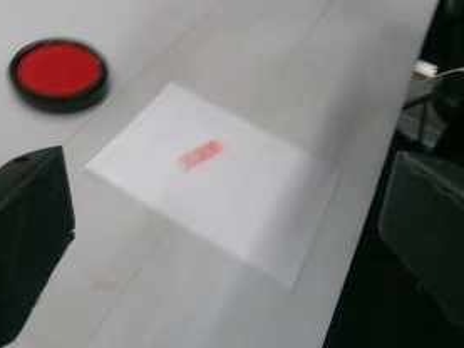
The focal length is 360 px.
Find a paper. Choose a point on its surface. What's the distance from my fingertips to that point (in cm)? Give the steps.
Where the fingertips would meet: pixel (218, 185), depth ≈ 10.8 cm
Paper: pixel (238, 186), depth ≈ 24.7 cm
Ahead = object depth - fingertip depth = 24.7 - 10.8 = 13.9 cm
Right of the fingertips ≈ 2.0 cm
Down from the fingertips ≈ -0.5 cm
Total distance = √(ahead² + right² + down²) = √(13.9² + 2.0² + (-0.5)²) = 14.1 cm
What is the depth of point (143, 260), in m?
0.209
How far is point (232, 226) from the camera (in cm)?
23.0
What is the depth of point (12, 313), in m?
0.072
